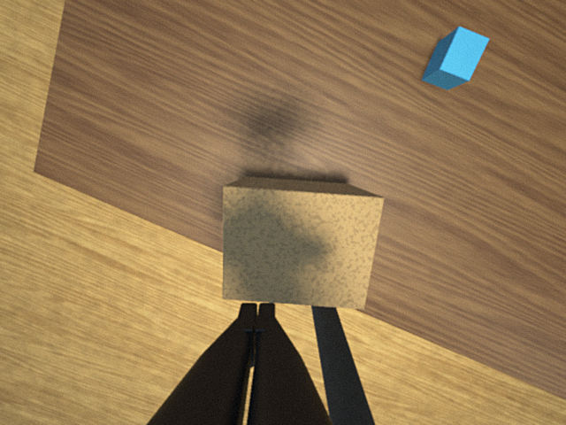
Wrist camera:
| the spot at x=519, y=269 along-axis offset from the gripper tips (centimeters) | 15 |
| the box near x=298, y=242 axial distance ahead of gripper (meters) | 0.07 |
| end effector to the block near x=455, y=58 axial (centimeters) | 13 |
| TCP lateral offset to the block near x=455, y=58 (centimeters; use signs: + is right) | 17 |
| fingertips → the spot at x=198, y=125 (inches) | 9 |
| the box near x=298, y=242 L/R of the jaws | right |
